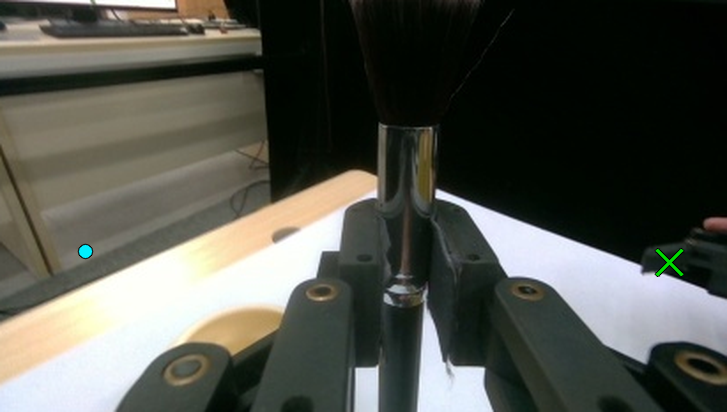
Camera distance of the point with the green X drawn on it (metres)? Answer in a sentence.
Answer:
I'd say 0.33m.
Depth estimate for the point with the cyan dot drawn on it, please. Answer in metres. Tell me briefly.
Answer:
Somewhere near 1.42m.
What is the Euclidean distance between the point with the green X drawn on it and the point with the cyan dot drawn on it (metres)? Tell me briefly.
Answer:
Looks like 1.69m.
